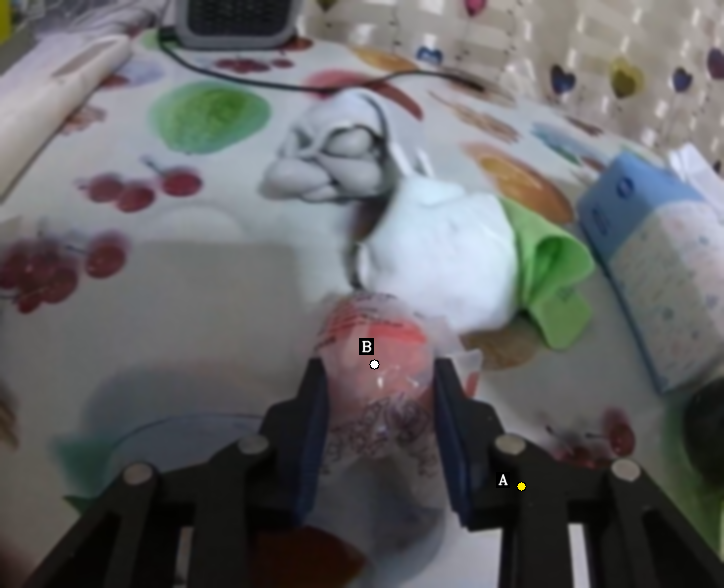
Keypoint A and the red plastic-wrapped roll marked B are 57 mm apart.
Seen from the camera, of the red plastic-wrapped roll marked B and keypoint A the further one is the red plastic-wrapped roll marked B.
